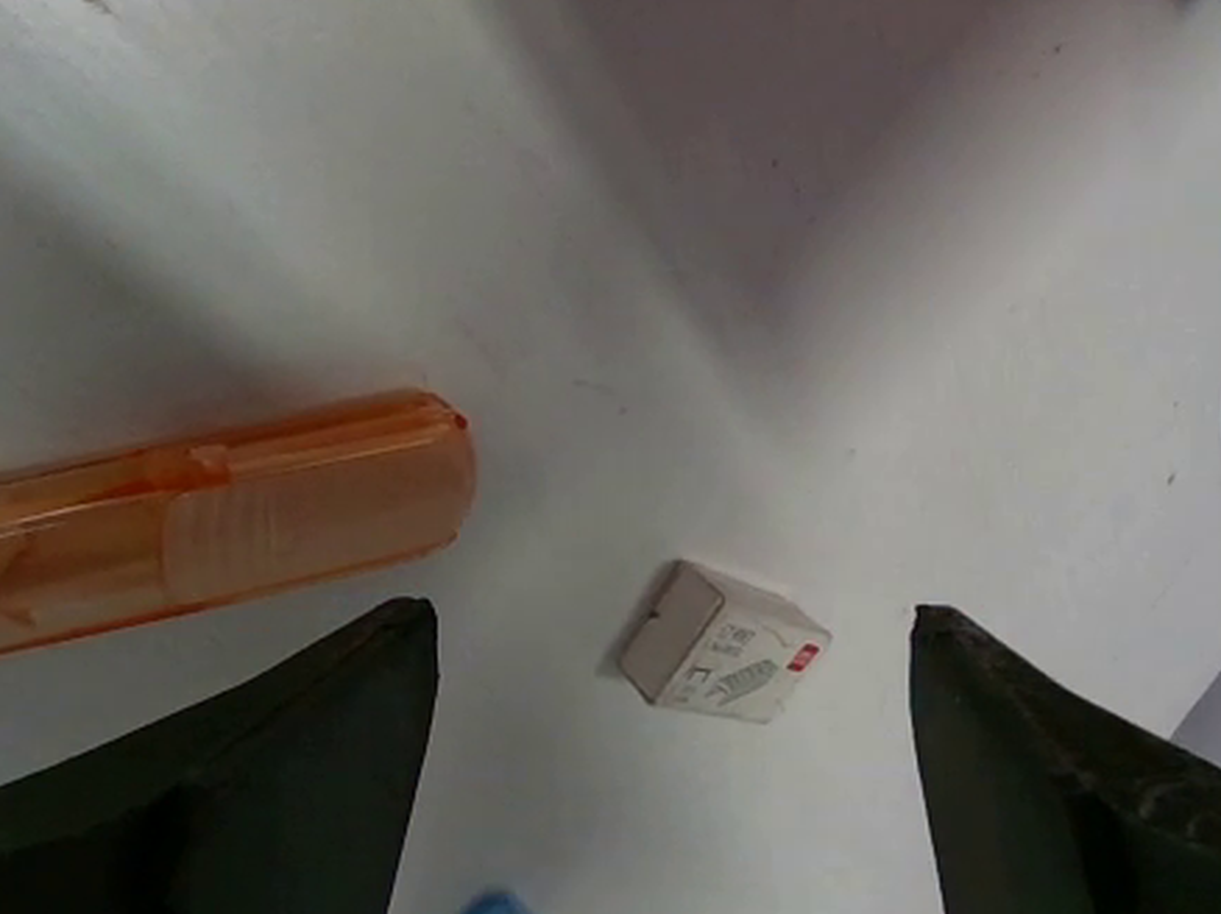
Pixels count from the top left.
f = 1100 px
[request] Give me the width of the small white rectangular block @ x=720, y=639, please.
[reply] Maybe 0.035m.
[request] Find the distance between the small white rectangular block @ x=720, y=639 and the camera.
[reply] 0.246m, roughly.
